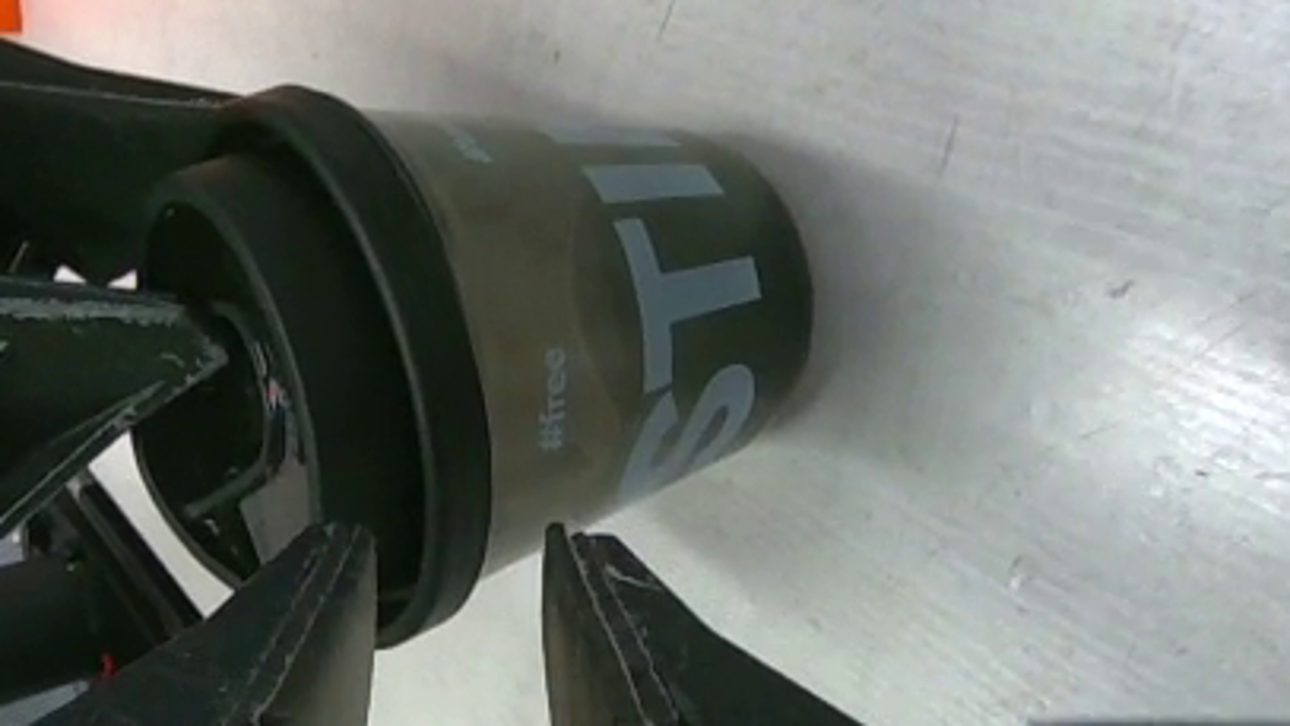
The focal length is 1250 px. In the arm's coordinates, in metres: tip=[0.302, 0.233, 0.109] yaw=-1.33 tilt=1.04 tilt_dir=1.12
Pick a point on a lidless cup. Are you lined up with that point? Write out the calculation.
Lidless cup: pixel (508, 328)
Where the gripper would land if it went straight down: (947, 345)
Offset right in the image ≈ -0.016 m
Offset up in the image ≈ 0.013 m
Image right, in the arm's axes = (cos(yaw), sin(yaw)) = (cos(-1.33), sin(-1.33)) = (0.238, -0.971)
Image up, in the arm's axes = (-sin(yaw), cos(yaw)) = (0.971, 0.238)
Move = offset right · image right + offset up · image up = -0.016 · (0.238, -0.971) + 0.013 · (0.971, 0.238) = (0.009, 0.019) m
Target = tip + move = (0.302, 0.233) + (0.009, 0.019) = (0.311, 0.252) m
Length of the move = √(0.009² + 0.019²) = 0.021 m
Lined up (within 0.02 m)? 0.021 ≥ 0.02, so no
